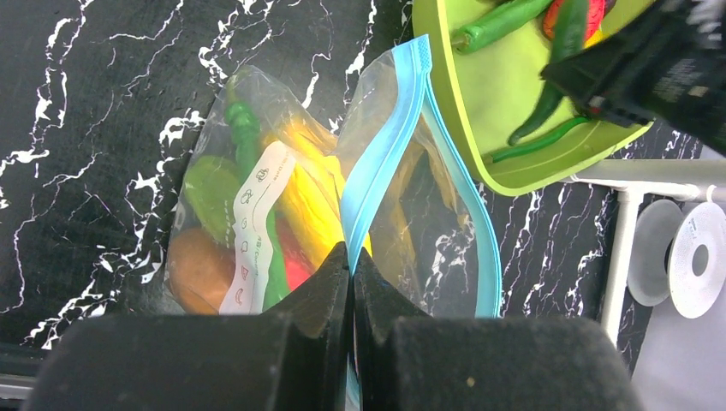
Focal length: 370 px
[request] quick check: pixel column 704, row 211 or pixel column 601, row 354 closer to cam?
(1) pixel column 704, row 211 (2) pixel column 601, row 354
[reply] (2) pixel column 601, row 354
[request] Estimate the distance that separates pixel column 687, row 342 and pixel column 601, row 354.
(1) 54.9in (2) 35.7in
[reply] (2) 35.7in
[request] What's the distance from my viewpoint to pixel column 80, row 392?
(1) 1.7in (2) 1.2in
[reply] (2) 1.2in
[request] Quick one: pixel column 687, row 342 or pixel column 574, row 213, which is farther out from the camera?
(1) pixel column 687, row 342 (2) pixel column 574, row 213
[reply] (1) pixel column 687, row 342
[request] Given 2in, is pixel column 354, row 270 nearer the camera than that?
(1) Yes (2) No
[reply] (2) No
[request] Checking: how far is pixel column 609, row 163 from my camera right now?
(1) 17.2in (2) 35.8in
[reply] (1) 17.2in
